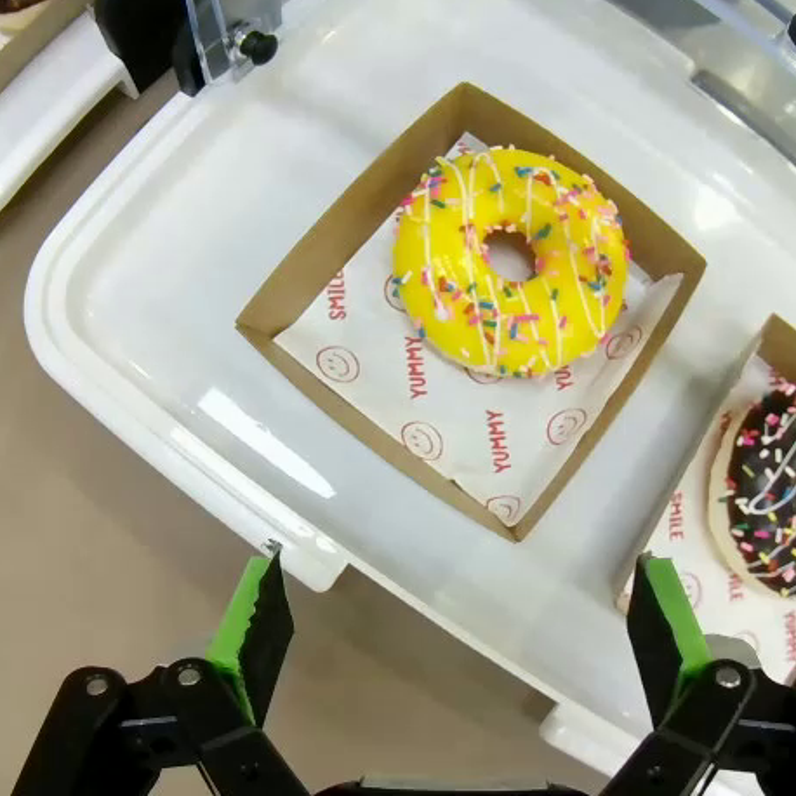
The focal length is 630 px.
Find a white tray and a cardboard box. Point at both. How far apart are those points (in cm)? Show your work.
White tray: at (143, 275), depth: about 23.5 cm
Cardboard box: at (464, 110), depth: about 24.9 cm
Difference in the image plane: about 15.0 cm
Depth difference = 24.9 - 23.5 = 1.4 cm
Total distance = sqrt(difference in the image plane^2 + depth difference^2) = sqrt(15.0^2 + 1.4^2) = 15.1 cm
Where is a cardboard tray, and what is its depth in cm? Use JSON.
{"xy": [781, 344], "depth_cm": 24.3}
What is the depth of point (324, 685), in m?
0.232
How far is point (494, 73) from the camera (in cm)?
27.0
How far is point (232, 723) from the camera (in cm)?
8.2
